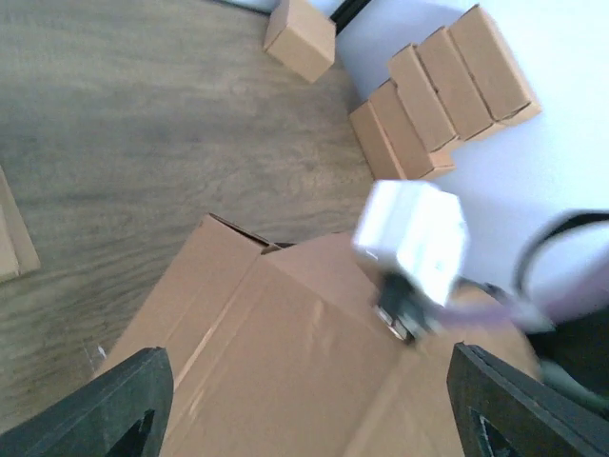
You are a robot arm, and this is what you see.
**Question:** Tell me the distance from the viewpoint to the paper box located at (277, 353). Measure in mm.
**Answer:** 177 mm

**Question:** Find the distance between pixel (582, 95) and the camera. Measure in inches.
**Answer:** 22.8 in

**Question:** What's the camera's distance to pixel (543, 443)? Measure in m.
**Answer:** 0.062 m

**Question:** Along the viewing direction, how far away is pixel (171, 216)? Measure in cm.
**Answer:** 39.8 cm

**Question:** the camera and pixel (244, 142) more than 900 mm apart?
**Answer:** no

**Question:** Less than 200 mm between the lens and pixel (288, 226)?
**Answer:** no

